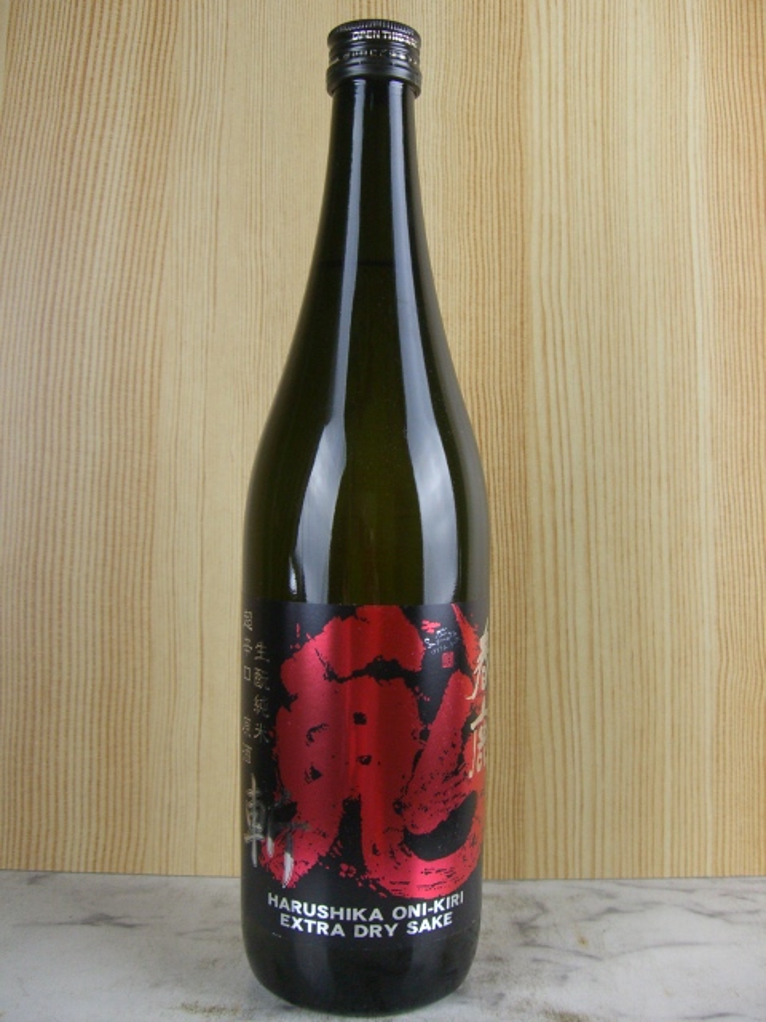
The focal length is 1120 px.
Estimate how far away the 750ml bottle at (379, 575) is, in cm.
35.2
